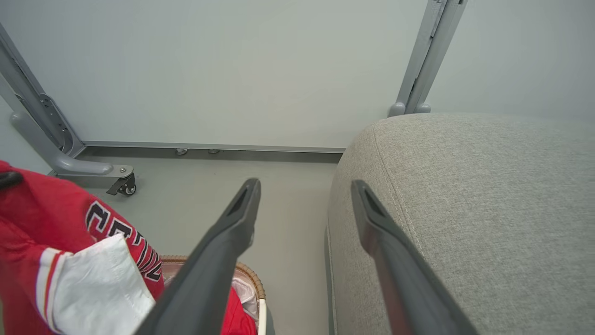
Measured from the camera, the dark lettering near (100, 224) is 0.222m away.
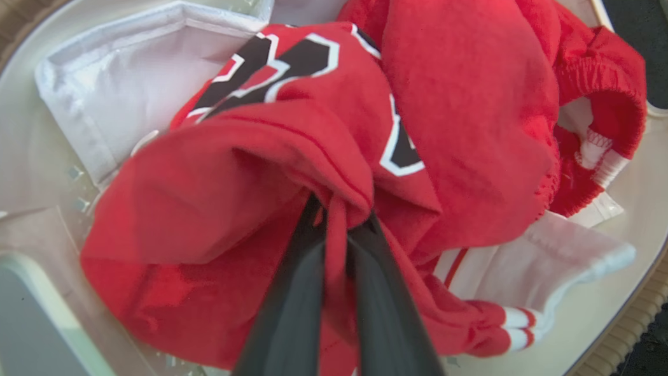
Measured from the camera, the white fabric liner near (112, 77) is 0.112m away.
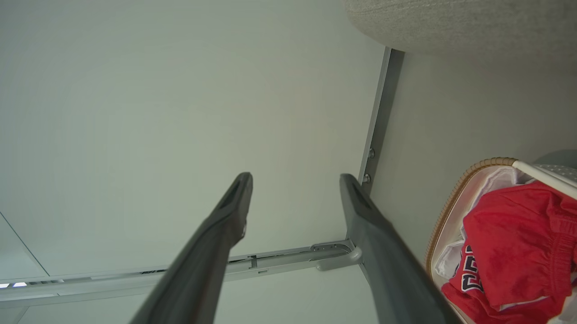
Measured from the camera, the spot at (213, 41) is 0.540m away.
